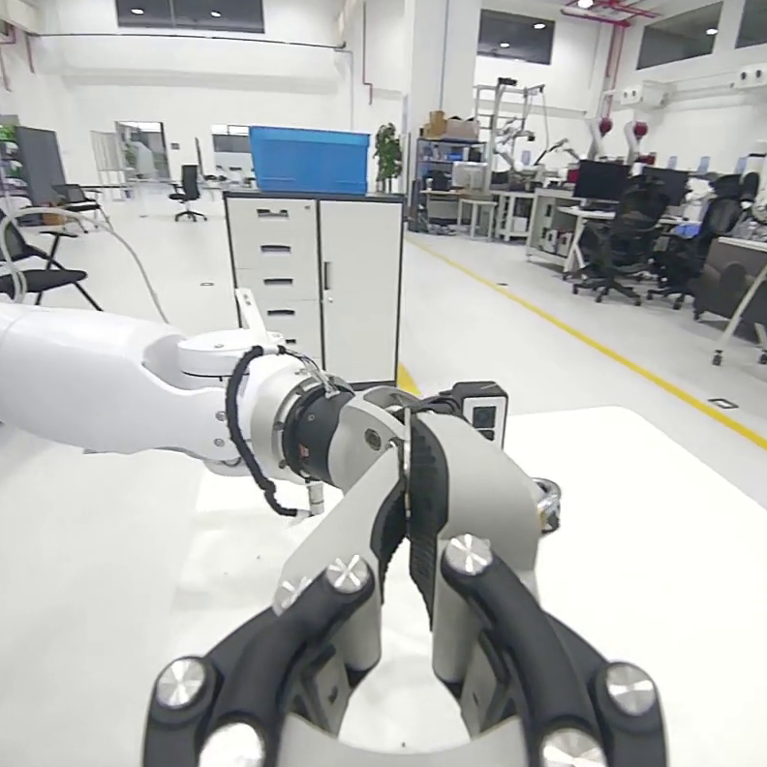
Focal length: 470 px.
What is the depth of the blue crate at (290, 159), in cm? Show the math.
Actual span ≈ 46.7 cm
Opposite edges: (252, 157), (367, 164)
Span in pixels = √((367 - 252)² + (164 - 157)²) = 115 px
Depth = focal length · actual span / span in pixels = 470 · 46.7 / 115 = 190.9 cm
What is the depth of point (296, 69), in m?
5.802
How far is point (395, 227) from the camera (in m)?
2.016
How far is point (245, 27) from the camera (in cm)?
559.6
